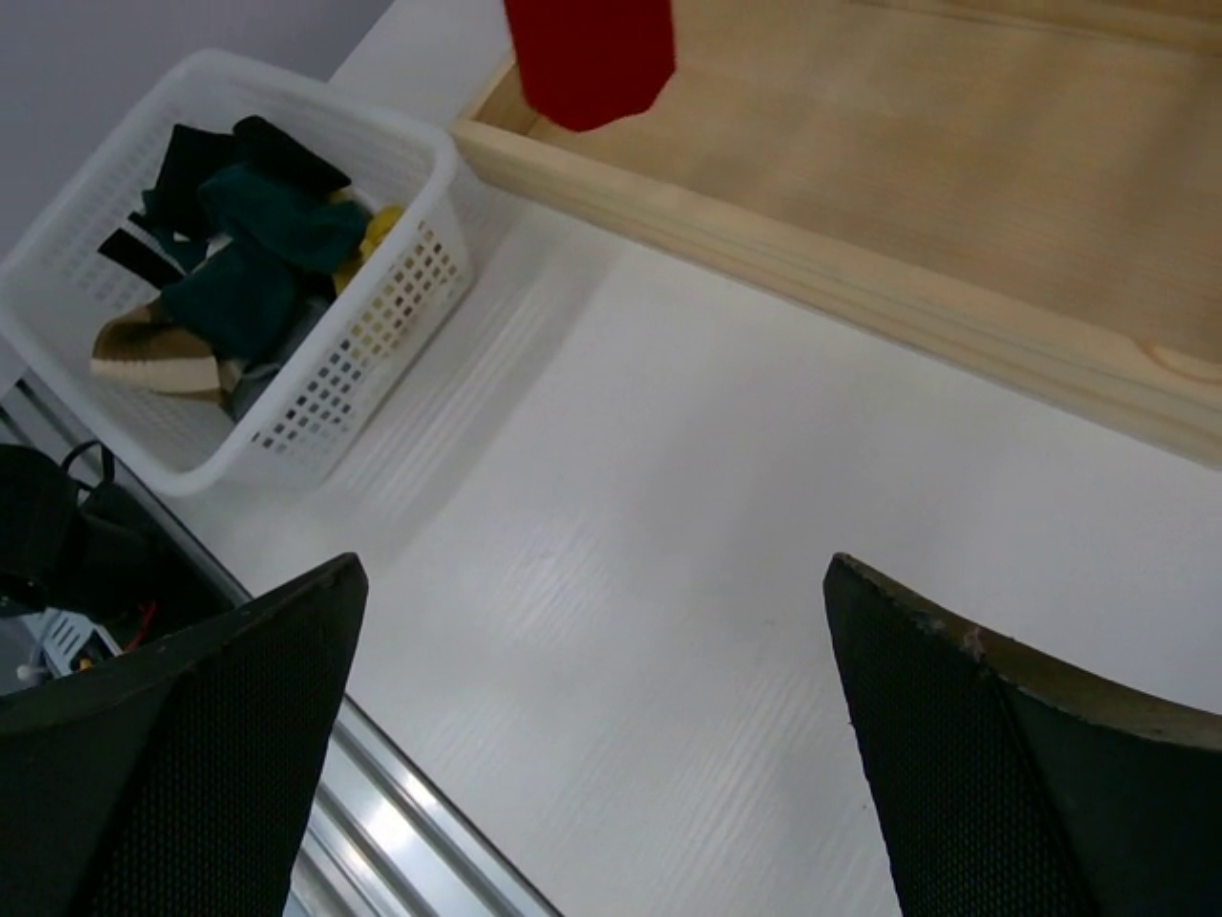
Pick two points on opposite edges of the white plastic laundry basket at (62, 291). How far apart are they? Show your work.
Actual size ≈ 26.3 cm
Edge pixels: (105, 441), (378, 107)
Apparent size = √((378 − 105)² + (441 − 107)²) = 431 px
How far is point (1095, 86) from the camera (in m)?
0.413
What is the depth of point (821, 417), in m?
0.400
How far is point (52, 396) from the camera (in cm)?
65.8
